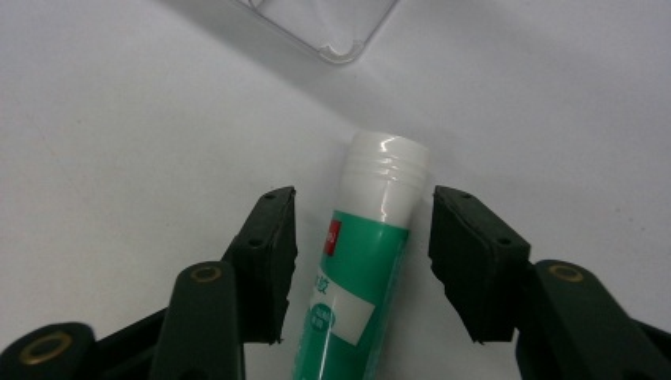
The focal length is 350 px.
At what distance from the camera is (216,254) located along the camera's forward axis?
12.7 cm

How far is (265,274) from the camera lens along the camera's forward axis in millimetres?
68

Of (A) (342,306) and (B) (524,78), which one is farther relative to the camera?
(B) (524,78)

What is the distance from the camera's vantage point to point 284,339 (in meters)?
0.122

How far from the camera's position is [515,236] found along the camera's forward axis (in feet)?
0.231

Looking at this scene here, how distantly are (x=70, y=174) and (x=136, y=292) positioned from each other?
54mm

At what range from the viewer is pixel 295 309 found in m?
0.123

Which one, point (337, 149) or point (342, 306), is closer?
point (342, 306)

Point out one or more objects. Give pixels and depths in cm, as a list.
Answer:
- glue stick [360,277]: 9.8 cm

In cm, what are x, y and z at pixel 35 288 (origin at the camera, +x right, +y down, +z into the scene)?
(-11.6, 3.8, 13.2)

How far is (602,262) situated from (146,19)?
19.3 centimetres

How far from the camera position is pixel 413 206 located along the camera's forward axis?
103 millimetres

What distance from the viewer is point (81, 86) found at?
5.44 inches

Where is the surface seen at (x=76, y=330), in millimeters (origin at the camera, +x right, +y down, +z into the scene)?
(-42, 23, 56)

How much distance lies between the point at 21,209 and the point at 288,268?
120 millimetres

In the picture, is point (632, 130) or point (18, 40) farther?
point (18, 40)

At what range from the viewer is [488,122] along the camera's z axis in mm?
123

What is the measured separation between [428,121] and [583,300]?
8.1cm
